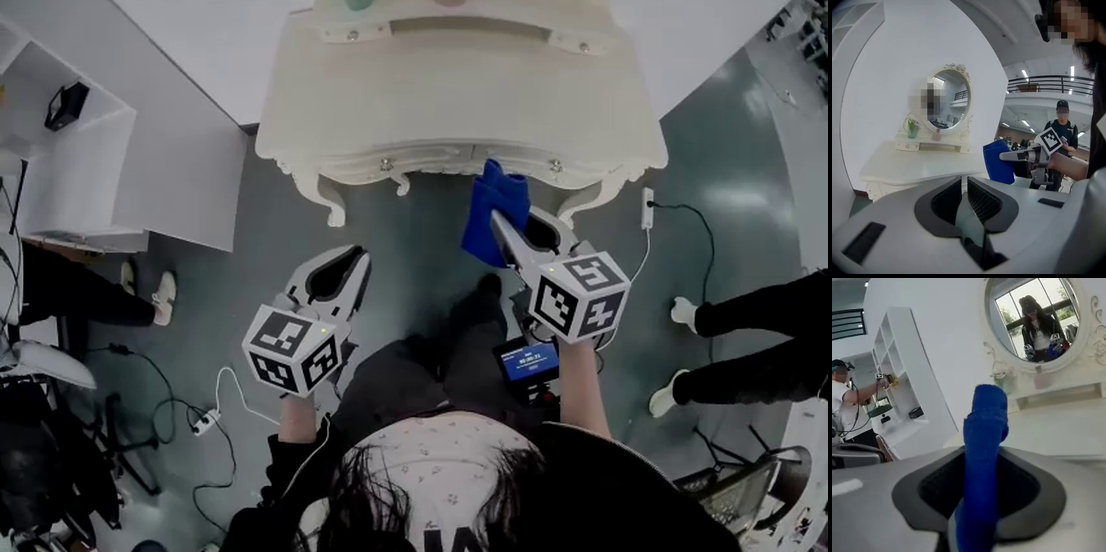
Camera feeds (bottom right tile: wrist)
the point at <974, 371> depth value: 84.7 cm
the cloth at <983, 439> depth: 9.1 cm
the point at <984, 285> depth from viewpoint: 44.1 cm
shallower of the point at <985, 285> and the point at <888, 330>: the point at <985, 285>
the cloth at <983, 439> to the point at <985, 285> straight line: 77.0 cm
